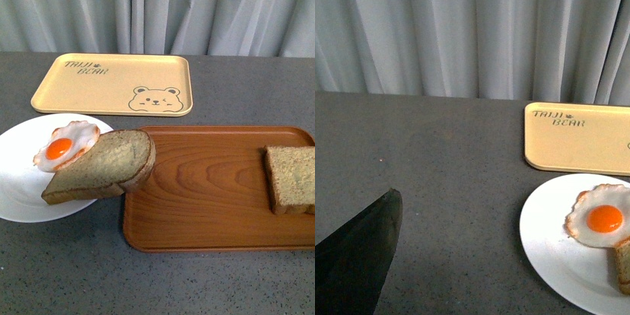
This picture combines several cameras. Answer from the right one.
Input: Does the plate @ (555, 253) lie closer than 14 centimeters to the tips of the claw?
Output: no
